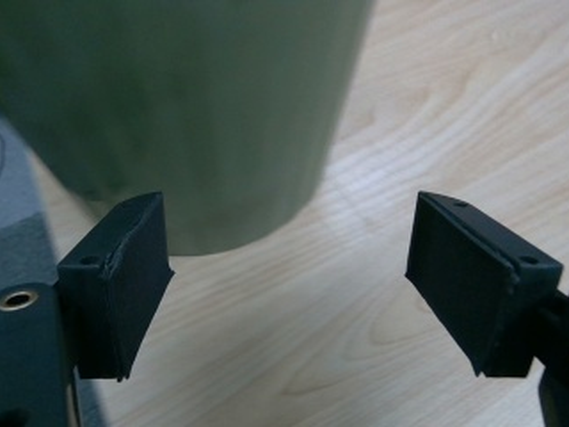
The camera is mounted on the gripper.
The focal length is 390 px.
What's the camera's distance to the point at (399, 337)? It's roughly 7.1 inches from the lens.
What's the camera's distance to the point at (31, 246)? It's roughly 37.8 inches from the lens.
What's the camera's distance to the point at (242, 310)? It's roughly 7.3 inches from the lens.
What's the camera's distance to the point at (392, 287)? It's roughly 7.7 inches from the lens.
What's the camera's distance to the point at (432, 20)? It's roughly 13.9 inches from the lens.
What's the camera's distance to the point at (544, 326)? It's roughly 2.7 inches from the lens.
